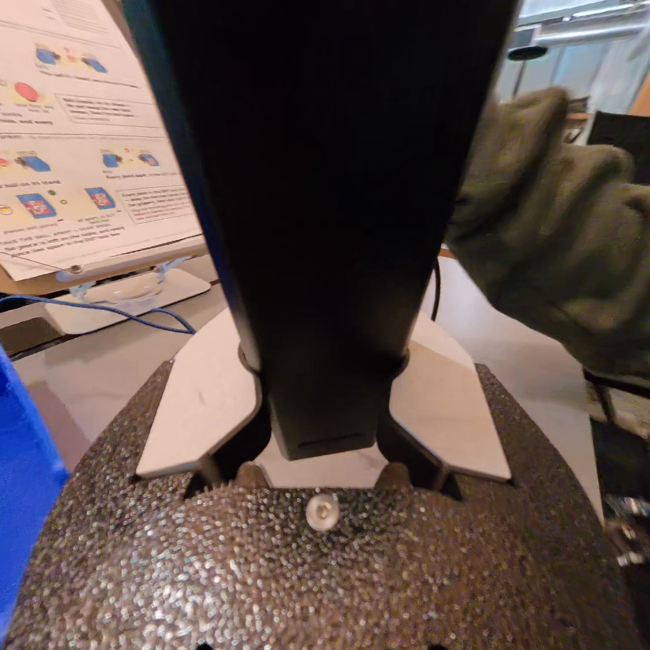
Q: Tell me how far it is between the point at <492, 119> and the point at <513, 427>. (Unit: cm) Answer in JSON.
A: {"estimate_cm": 22.0}
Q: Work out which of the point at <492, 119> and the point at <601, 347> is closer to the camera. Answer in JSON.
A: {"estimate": "point at <492, 119>"}
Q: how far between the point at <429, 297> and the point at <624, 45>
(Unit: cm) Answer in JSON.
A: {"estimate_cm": 706.9}
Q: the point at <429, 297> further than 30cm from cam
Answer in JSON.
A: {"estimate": true}
